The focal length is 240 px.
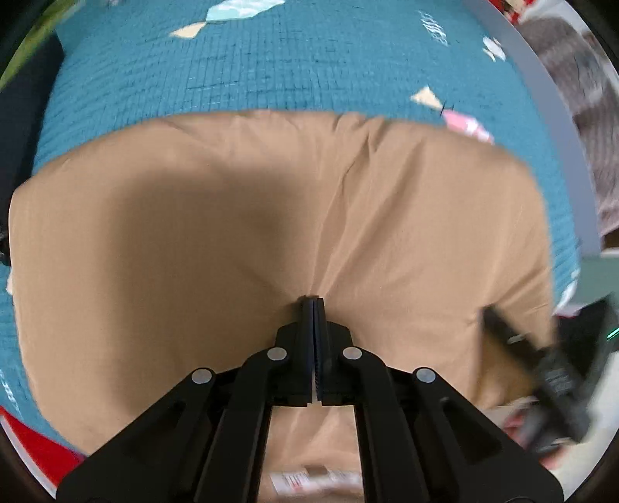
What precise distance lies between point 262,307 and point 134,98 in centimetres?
22.7

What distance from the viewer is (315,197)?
13.4 centimetres

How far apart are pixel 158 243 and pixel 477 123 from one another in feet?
1.173

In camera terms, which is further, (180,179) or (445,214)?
(445,214)

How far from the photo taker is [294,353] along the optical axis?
83 mm

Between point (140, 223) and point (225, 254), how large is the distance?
6.0cm

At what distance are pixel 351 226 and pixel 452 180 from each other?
0.089m

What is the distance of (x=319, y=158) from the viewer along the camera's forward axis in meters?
0.136

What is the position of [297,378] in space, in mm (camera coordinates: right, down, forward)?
(-4, 43, 71)

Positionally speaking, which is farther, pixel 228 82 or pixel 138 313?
pixel 228 82

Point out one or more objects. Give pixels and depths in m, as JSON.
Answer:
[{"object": "large tan garment", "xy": [232, 232], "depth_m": 0.126}, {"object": "teal quilted bedspread", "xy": [271, 62], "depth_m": 0.173}]

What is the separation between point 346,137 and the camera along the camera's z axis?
139 millimetres

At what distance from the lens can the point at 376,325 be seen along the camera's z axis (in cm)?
13.7

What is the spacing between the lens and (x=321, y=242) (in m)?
0.134

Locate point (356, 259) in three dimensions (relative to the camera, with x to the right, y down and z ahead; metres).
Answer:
(0.027, 0.006, 0.136)

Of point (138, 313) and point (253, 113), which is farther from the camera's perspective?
point (253, 113)

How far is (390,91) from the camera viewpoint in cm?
19.4

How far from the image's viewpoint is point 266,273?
12.8 centimetres
